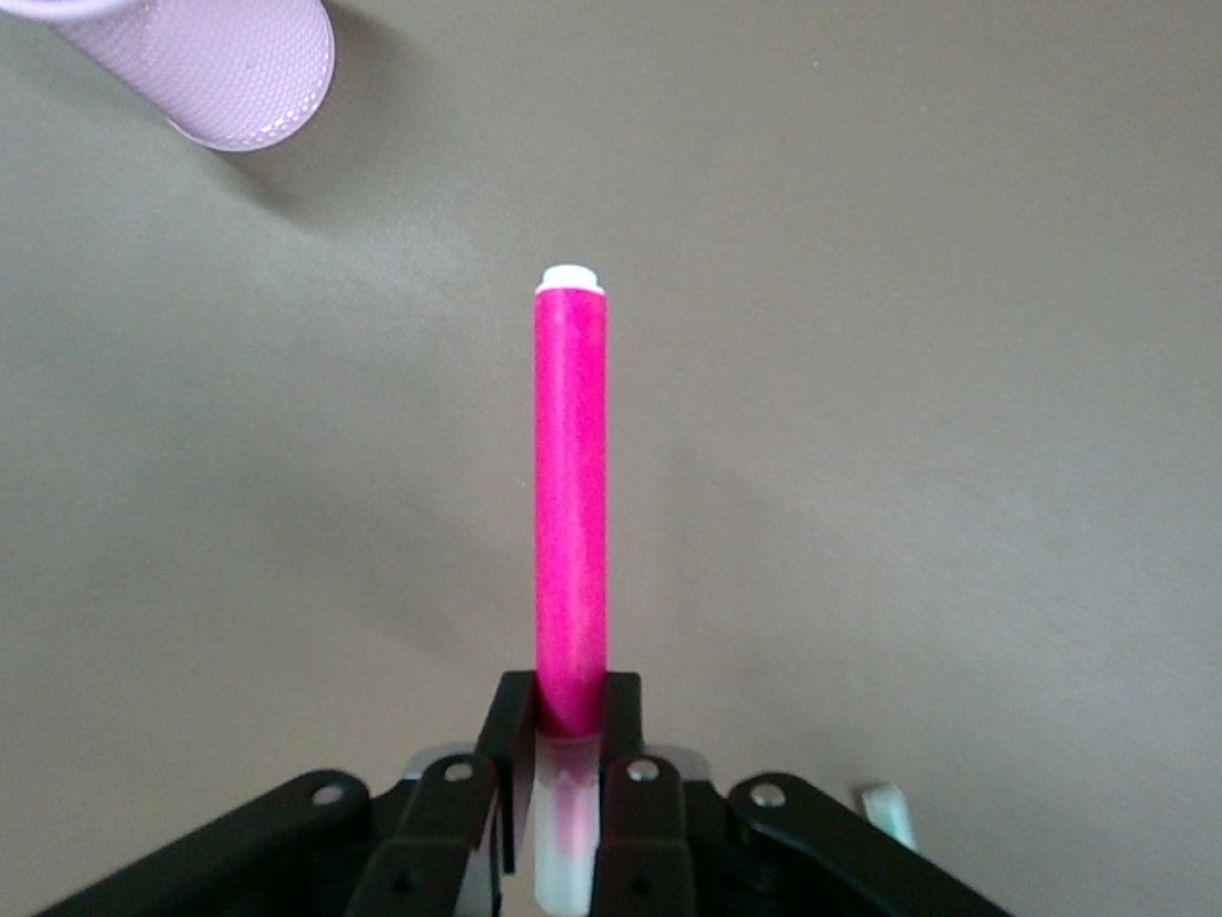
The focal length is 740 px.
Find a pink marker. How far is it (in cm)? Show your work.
Pixel: (569, 300)
Opposite edges: (537, 591), (606, 591)
Span in the image = 606 − 537 = 69 px
Physical span ≈ 1.4 cm
Depth = focal length × physical span / span in the image = 740 × 1.4 / 69 = 15.0 cm
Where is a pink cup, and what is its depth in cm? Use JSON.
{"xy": [235, 71], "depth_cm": 26.2}
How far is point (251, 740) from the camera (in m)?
0.312
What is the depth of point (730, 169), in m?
0.303
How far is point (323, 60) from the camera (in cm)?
29.7
